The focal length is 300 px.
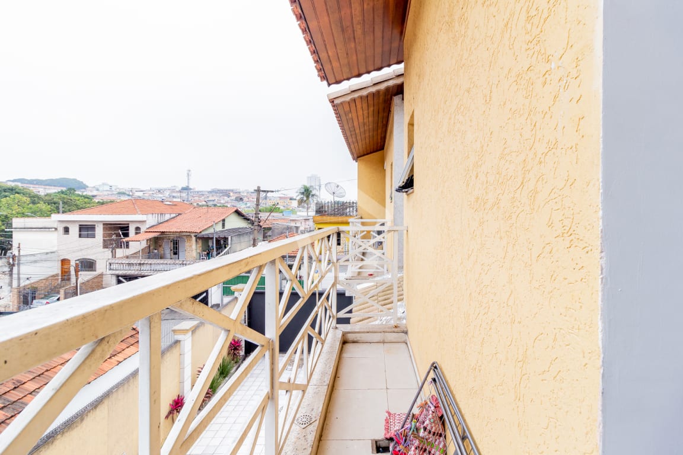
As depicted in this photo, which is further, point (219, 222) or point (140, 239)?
point (219, 222)

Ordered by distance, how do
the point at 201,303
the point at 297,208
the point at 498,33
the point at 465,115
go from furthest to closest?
1. the point at 297,208
2. the point at 465,115
3. the point at 498,33
4. the point at 201,303

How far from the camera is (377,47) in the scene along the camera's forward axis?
4.03 metres

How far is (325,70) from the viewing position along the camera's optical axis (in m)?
4.21

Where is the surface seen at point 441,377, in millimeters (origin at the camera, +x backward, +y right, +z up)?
(-1756, 592, -891)

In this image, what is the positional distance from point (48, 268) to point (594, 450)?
3.77 m

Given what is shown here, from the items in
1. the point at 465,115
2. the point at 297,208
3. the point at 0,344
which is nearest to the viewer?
the point at 0,344

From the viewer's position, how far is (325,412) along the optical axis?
2.42m

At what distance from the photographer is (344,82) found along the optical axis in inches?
188

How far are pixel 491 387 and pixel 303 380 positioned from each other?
1753 mm

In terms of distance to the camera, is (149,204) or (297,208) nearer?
(149,204)

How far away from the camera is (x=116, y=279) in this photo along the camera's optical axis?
230 cm

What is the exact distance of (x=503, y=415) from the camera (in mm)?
976

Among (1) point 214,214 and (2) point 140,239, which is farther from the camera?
(1) point 214,214

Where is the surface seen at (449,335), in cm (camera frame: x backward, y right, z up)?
(-169, 62, -62)

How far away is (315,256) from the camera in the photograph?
2.48m

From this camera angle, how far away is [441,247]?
1.92 metres

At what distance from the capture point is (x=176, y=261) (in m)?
3.39

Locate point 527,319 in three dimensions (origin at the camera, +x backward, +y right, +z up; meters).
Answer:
(-0.83, 0.52, -0.26)

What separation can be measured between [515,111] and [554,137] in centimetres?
24

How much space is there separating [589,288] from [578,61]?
461 millimetres

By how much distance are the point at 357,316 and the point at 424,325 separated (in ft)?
7.85

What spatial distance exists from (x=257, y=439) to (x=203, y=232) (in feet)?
15.1
